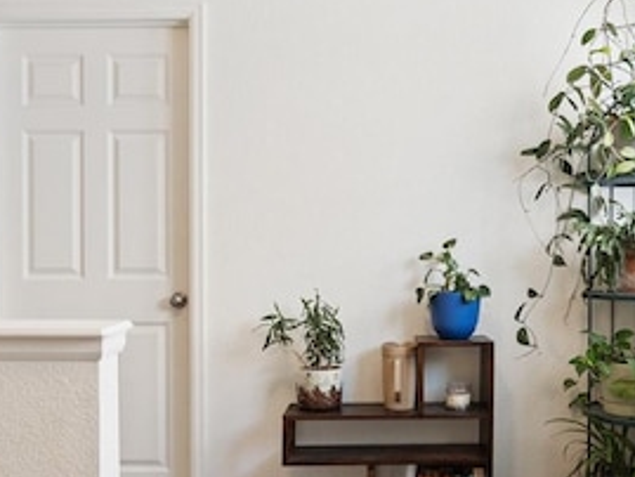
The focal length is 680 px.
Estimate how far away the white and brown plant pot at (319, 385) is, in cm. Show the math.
Opposite edges: (296, 388), (342, 388)
Real size: about 17.4 cm
Size in the image = 342 - 296 = 46 px
Distance from the camera = focal length * real size / size in the image = 680 * 17.4 / 46 = 257.2 cm
